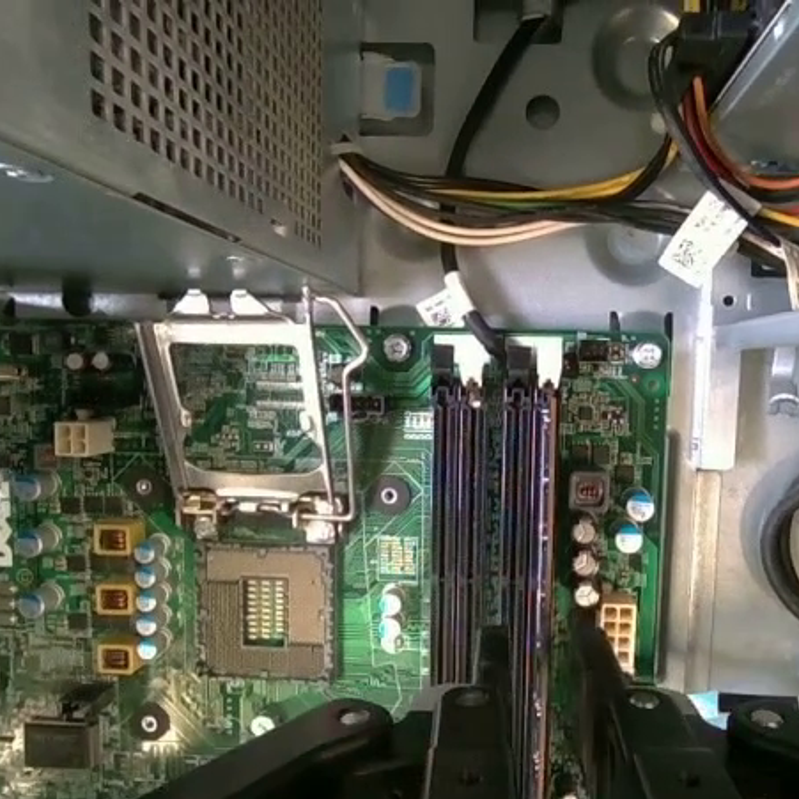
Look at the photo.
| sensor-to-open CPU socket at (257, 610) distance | 21 centimetres. |
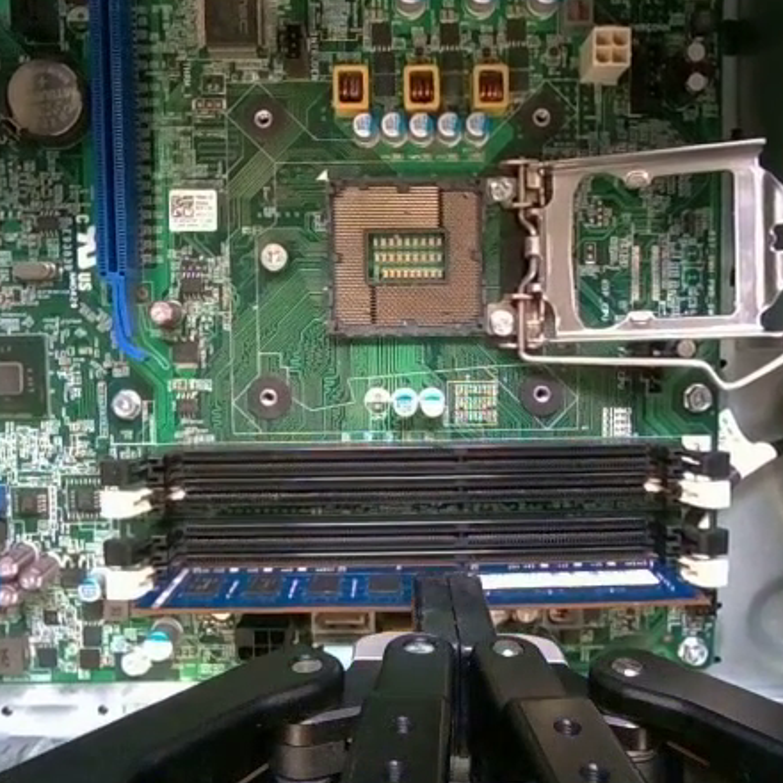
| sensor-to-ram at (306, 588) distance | 18 centimetres. |
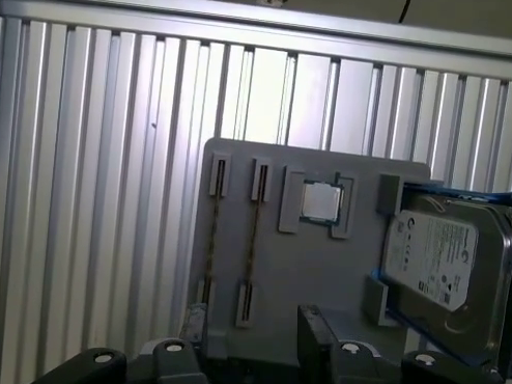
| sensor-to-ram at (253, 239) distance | 36 centimetres. |
